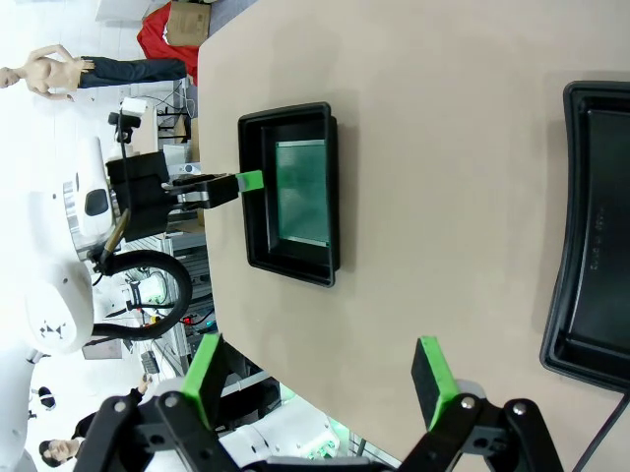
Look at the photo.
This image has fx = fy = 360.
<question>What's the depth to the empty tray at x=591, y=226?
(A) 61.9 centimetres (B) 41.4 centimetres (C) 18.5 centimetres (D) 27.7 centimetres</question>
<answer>(C) 18.5 centimetres</answer>
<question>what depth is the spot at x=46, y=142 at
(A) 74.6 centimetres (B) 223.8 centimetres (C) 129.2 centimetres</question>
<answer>(B) 223.8 centimetres</answer>
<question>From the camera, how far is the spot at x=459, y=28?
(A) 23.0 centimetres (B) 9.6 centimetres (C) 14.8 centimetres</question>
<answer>(A) 23.0 centimetres</answer>
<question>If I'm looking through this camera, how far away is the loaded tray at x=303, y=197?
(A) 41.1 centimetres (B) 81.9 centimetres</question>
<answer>(A) 41.1 centimetres</answer>
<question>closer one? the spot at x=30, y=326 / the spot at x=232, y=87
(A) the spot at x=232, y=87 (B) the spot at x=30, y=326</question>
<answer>(B) the spot at x=30, y=326</answer>
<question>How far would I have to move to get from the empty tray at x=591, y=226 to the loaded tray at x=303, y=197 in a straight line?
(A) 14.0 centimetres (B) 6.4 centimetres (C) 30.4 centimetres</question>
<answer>(C) 30.4 centimetres</answer>
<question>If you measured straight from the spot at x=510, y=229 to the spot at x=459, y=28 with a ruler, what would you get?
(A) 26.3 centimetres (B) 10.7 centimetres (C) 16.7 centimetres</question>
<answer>(C) 16.7 centimetres</answer>
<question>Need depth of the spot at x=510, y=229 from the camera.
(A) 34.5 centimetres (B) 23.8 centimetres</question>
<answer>(B) 23.8 centimetres</answer>
